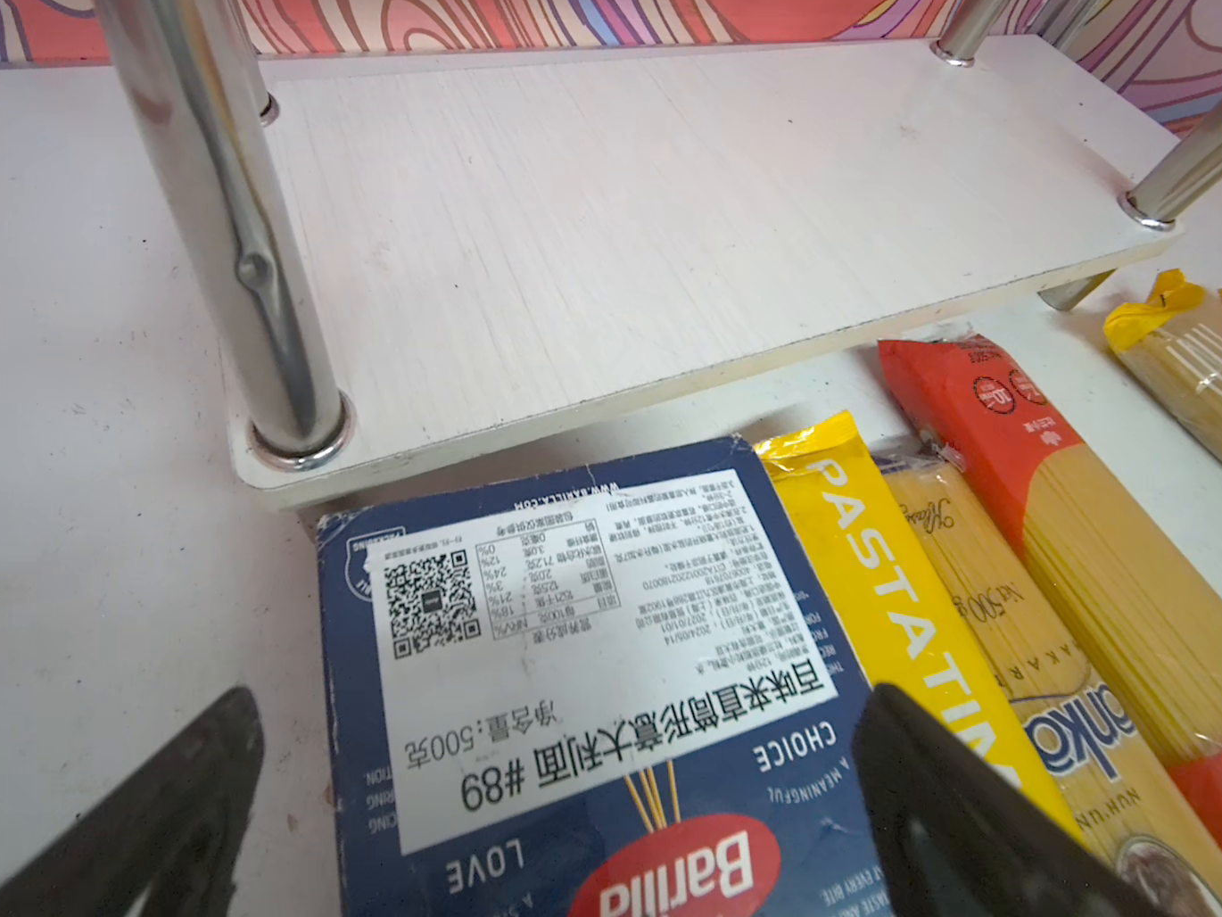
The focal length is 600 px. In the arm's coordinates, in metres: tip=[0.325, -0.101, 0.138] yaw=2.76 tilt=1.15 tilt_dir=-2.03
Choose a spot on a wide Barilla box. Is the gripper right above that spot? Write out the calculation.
Wide Barilla box: at (594, 676)
Spot straight below the gripper: (514, 776)
Gap right in the image ~ 0.019 m
Gap up in the image ~ 0.020 m
Image right, in the arm's axes = (cos(yaw), sin(yaw)) = (cos(2.76), sin(2.76)) = (-0.928, 0.372)
Image up, in the arm's axes = (-sin(yaw), cos(yaw)) = (-0.372, -0.928)
Move = gap right * image right + gap up * image up = 0.019 * (-0.928, 0.372) + 0.020 * (-0.372, -0.928) = (-0.025, -0.011) m
New position = tip + move = (0.325, -0.101) + (-0.025, -0.011) = (0.300, -0.112) m
Length of the move = sqrt((-0.025)**2 + (-0.011)**2) = 0.027 m
Lined up (within 0.02 m)? 0.027 >= 0.02, so no
